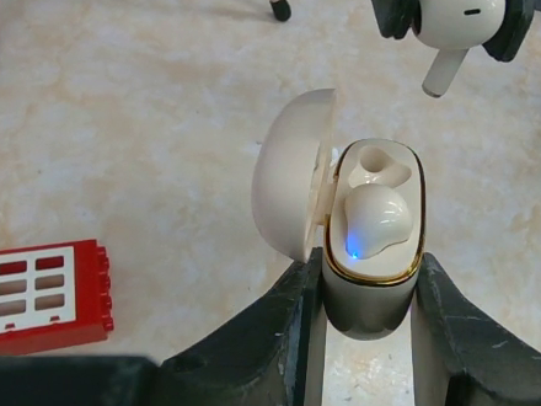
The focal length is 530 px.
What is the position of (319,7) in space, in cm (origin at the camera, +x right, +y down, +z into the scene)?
(5.9, -23.2, 63.1)

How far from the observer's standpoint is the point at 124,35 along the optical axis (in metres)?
0.564

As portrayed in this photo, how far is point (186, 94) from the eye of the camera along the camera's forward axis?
53.0 centimetres

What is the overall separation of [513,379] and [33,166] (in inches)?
18.09

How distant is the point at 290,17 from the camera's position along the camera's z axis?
0.614 meters

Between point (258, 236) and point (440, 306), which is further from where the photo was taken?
point (258, 236)

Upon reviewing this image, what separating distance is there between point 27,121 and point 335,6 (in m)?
0.357

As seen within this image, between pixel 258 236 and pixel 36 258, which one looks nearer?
pixel 36 258

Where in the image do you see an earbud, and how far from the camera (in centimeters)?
(462, 11), 9.5 centimeters

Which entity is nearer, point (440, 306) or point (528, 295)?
point (440, 306)

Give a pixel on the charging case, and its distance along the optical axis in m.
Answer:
(368, 299), 0.115 m

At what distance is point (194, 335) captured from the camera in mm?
401

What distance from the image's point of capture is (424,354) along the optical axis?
0.331ft

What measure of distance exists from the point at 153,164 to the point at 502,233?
32.3 cm

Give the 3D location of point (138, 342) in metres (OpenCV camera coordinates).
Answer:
(-0.090, 0.098, 0.395)

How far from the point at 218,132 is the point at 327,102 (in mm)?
385

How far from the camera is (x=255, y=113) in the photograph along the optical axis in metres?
0.526

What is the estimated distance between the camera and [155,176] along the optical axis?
474mm

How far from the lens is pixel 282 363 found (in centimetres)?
8.0
